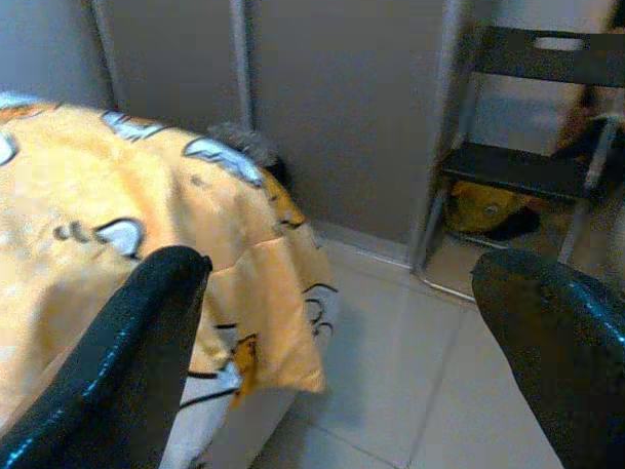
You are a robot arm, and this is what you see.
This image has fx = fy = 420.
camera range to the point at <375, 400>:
37 inches
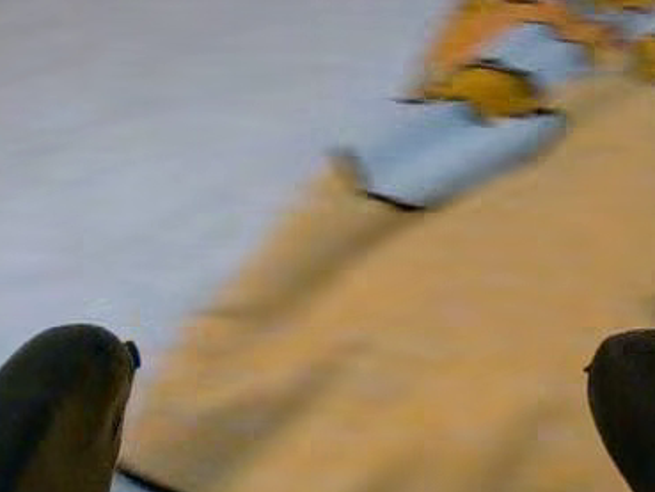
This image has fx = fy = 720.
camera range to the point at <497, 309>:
12 inches
